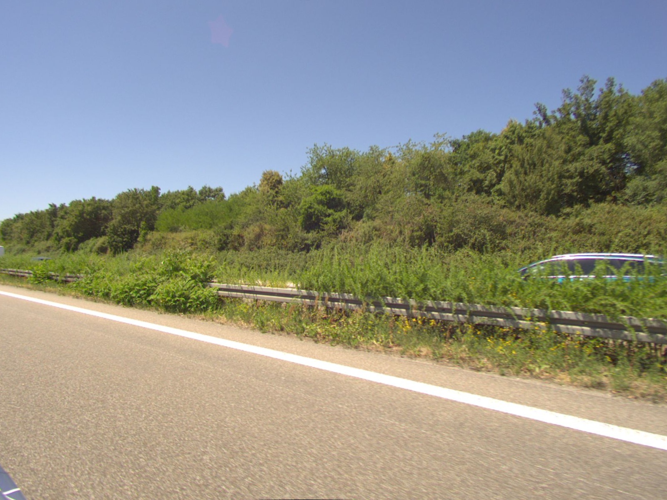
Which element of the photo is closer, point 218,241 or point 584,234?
point 584,234

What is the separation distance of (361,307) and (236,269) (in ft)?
14.3

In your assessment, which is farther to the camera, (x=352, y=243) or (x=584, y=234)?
(x=352, y=243)

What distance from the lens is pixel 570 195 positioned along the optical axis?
1120 inches

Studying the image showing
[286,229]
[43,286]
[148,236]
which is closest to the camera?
[43,286]

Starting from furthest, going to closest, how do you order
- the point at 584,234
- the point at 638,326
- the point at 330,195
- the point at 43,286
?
the point at 330,195 → the point at 584,234 → the point at 43,286 → the point at 638,326

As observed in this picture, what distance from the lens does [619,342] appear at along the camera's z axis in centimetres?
574

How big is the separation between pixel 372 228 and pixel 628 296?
101ft

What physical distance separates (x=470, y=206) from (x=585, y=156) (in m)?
7.57

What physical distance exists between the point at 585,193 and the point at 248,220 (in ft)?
111

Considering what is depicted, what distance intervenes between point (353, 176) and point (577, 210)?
25.1 metres

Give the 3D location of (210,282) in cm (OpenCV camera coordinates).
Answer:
(-340, 86, 1131)

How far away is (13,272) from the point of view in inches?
885

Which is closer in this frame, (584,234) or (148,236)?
(584,234)

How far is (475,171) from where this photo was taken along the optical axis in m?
34.5

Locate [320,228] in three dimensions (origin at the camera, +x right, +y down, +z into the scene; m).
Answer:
(-1.27, -2.00, 40.36)

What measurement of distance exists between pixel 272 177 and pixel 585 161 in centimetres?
3997

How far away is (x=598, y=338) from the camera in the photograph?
5665mm

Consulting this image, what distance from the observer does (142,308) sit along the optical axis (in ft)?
37.6

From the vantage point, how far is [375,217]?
35.0 metres

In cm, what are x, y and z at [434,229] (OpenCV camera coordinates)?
(768, -153, 3242)

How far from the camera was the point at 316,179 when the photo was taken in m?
44.8

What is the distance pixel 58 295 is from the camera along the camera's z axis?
15464 mm
